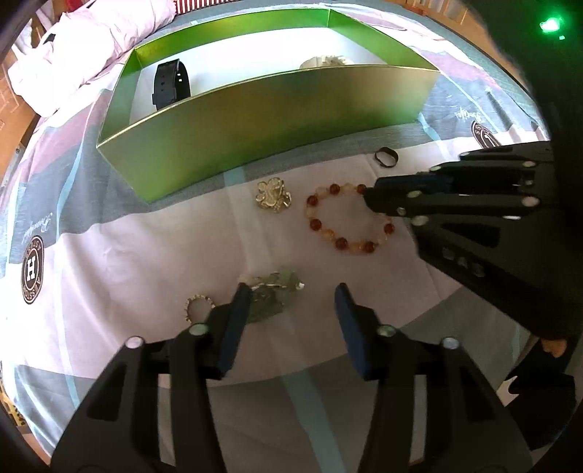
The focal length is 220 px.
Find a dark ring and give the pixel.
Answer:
(386, 158)

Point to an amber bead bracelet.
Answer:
(348, 218)

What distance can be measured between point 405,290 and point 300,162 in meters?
0.12

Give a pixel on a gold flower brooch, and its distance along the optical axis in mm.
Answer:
(272, 195), 154 mm

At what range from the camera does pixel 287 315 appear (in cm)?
12.6

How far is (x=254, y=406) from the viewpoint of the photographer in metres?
0.10

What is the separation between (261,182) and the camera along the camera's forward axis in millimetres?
159

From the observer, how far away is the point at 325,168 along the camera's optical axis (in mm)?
166

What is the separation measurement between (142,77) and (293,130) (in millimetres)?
221

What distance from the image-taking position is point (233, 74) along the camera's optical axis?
0.719 ft

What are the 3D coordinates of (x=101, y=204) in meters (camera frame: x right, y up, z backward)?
(-0.171, 0.024, -0.147)

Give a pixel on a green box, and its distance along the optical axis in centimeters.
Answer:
(255, 124), 13.3 centimeters

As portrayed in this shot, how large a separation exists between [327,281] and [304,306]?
0.83 inches

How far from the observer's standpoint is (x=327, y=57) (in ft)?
0.60

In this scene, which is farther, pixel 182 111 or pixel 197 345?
pixel 182 111

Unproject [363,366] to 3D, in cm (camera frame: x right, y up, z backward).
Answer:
(2.4, -4.5, -6.2)

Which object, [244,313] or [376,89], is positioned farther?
[376,89]

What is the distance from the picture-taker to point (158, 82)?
13.1 cm

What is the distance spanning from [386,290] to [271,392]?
0.317 feet

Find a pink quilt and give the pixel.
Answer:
(84, 47)

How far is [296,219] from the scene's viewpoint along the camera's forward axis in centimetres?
15.0

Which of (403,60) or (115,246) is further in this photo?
(403,60)

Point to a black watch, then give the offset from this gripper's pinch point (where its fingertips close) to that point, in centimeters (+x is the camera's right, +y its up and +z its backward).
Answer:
[170,82], offset (-9.9, 15.7, -0.3)
